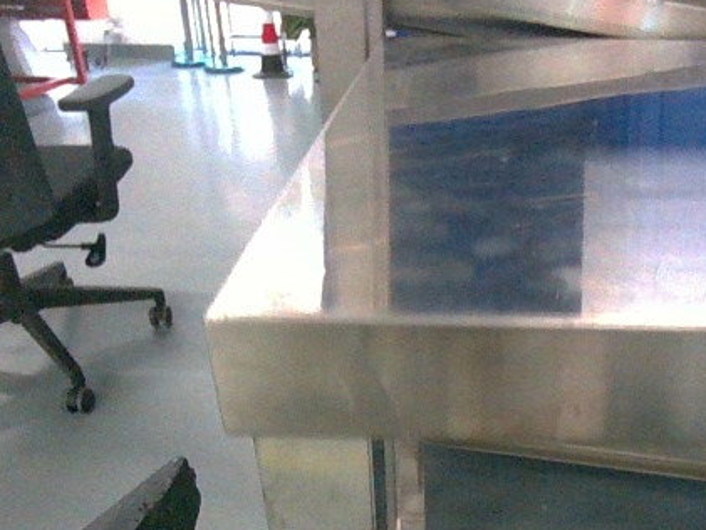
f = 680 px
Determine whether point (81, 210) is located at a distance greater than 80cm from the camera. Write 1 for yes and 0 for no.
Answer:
1
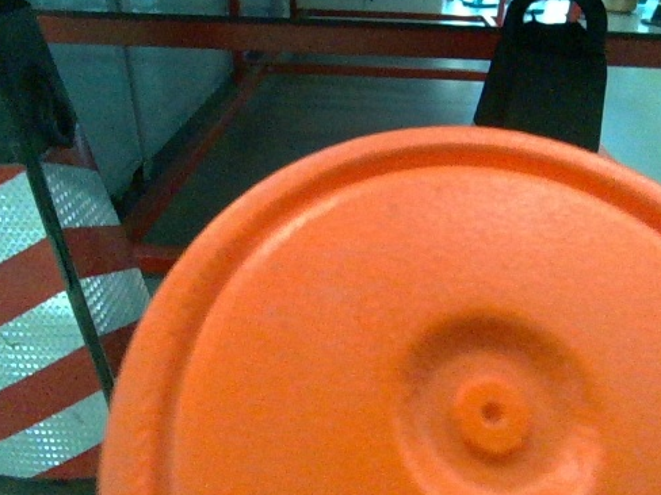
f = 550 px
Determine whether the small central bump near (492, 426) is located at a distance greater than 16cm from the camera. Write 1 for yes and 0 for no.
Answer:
0
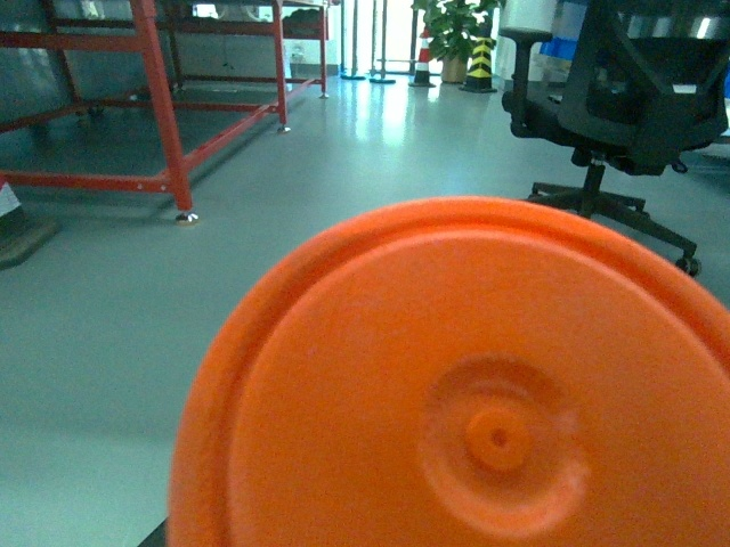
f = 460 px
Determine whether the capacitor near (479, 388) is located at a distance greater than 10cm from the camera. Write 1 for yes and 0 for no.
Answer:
0
